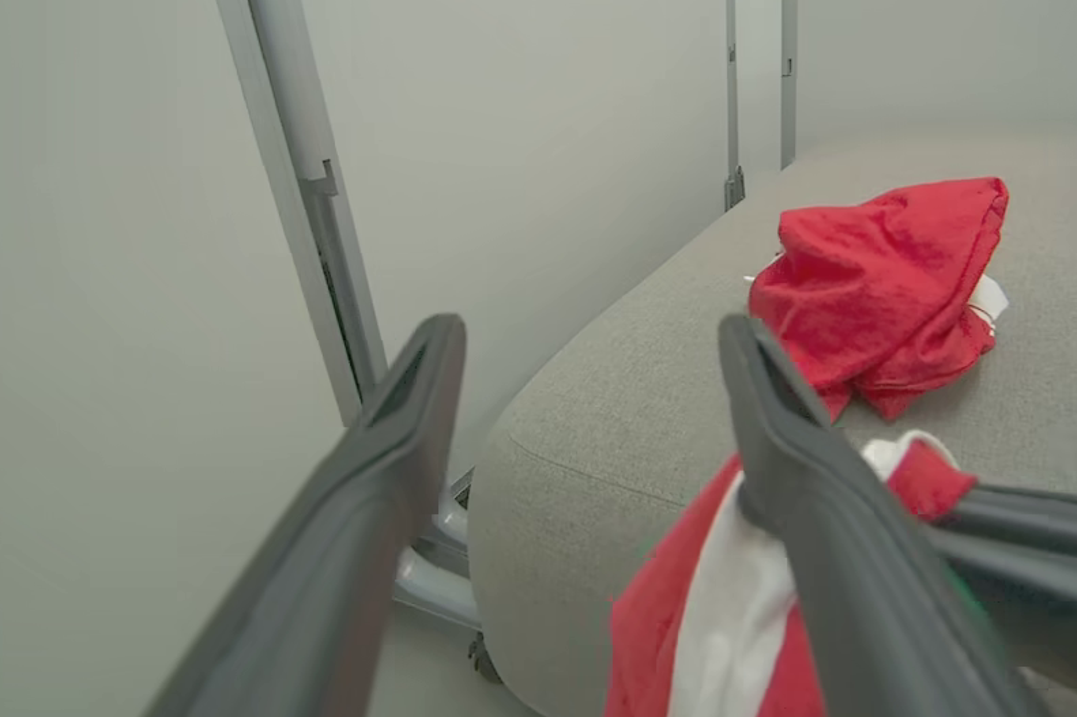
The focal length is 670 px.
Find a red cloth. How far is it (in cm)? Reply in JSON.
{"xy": [869, 282], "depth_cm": 39.0}
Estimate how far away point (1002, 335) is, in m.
0.454
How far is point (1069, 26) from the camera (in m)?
1.094
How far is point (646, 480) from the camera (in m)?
0.411
